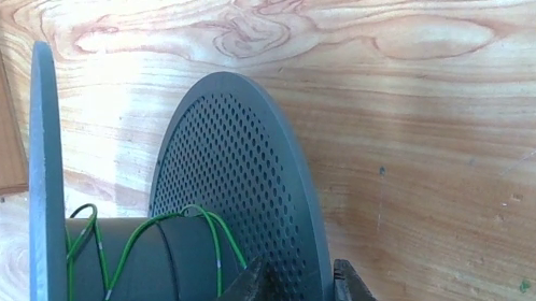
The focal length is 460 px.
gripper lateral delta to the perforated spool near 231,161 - Left by 2.8 cm
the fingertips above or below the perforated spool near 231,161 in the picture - Below
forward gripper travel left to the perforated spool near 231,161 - 4.2 cm
